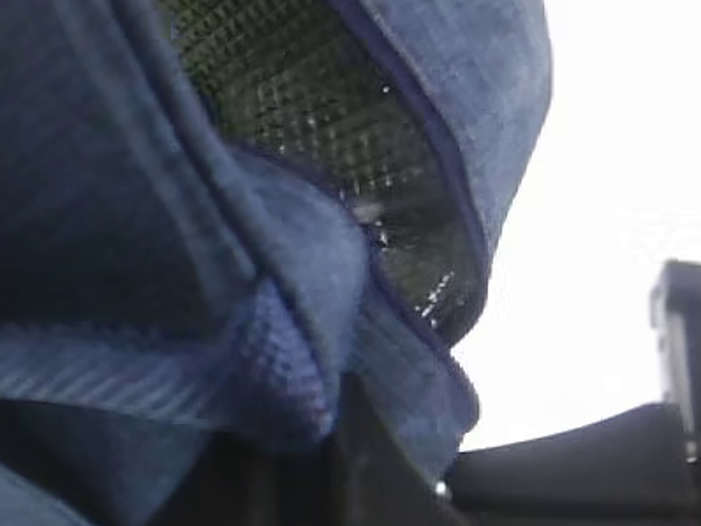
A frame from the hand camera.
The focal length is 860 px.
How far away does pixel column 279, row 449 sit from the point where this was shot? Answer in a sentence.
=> From the look of it, pixel column 279, row 449 is 3.7 in from the camera.
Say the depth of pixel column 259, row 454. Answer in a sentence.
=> The z-distance from the camera to pixel column 259, row 454 is 3.7 in.
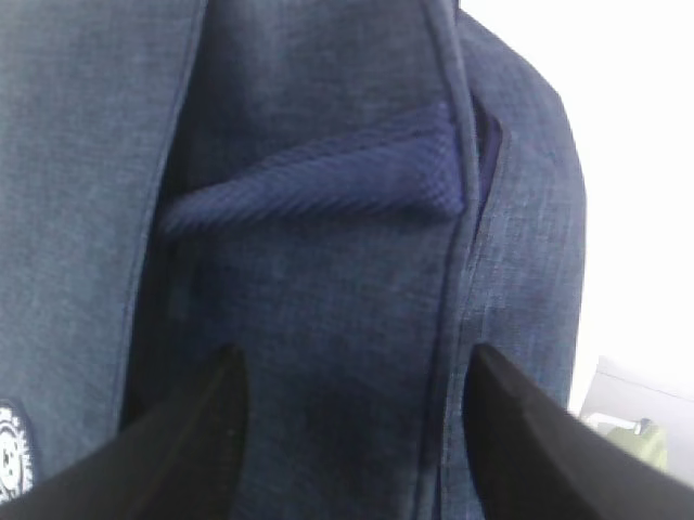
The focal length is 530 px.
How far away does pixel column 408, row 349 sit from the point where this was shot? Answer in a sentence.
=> From the look of it, pixel column 408, row 349 is 4.2 in from the camera.
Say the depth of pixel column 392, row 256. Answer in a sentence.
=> The z-distance from the camera to pixel column 392, row 256 is 4.3 in.
